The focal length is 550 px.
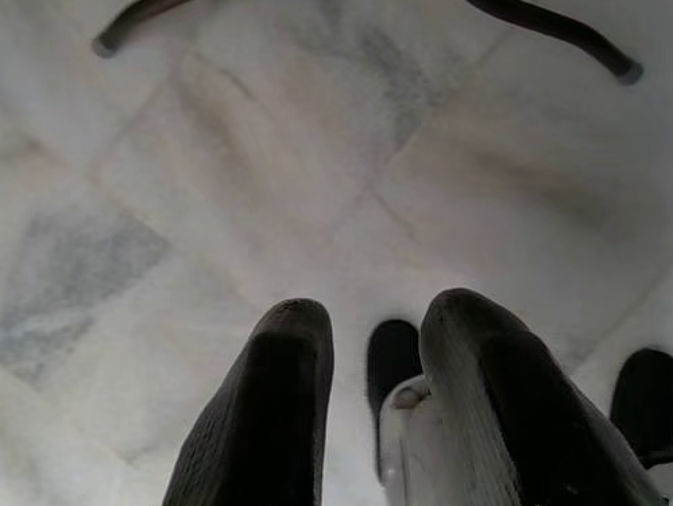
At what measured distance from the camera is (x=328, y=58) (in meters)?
0.664

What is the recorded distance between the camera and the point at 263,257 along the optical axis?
25.80 inches

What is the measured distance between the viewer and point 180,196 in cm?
66.6

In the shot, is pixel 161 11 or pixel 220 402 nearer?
pixel 220 402

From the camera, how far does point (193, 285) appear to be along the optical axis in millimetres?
659

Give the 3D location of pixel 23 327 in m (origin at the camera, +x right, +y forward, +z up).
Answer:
(-0.386, 0.670, -0.091)

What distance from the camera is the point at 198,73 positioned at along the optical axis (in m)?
0.673

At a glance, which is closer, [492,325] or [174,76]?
[492,325]

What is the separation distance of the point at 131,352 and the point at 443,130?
458 mm

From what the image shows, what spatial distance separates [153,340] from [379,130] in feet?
1.216

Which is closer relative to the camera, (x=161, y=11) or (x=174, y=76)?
(x=161, y=11)

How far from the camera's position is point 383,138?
655 mm

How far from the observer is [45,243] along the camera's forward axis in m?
0.674

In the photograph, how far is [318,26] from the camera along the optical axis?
0.667 meters

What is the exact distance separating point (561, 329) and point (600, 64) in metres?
0.299

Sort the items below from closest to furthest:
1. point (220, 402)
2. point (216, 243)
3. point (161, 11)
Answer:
point (220, 402) < point (161, 11) < point (216, 243)

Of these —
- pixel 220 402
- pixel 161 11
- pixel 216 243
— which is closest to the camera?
pixel 220 402

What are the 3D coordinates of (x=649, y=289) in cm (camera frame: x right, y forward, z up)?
(36.3, 63.1, -4.2)

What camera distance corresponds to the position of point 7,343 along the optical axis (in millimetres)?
670

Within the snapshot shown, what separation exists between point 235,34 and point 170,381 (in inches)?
16.76

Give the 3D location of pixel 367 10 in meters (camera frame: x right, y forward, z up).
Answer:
(0.037, 0.664, 0.289)

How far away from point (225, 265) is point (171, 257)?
0.220ft

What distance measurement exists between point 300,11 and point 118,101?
24.7cm
